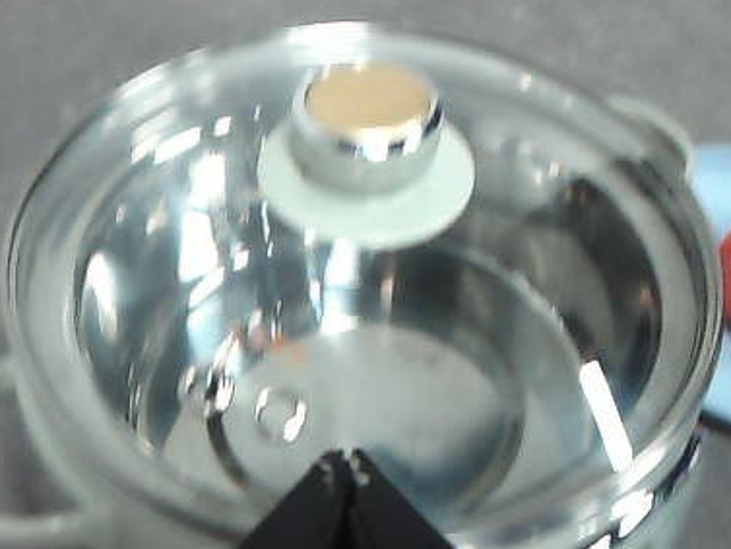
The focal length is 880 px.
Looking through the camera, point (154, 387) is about 318 millimetres away.
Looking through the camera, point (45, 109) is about 576 millimetres away.
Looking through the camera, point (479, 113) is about 364 millimetres away.
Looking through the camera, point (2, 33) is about 636 millimetres away.
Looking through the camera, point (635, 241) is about 329 millimetres away.
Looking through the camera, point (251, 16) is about 652 millimetres away.
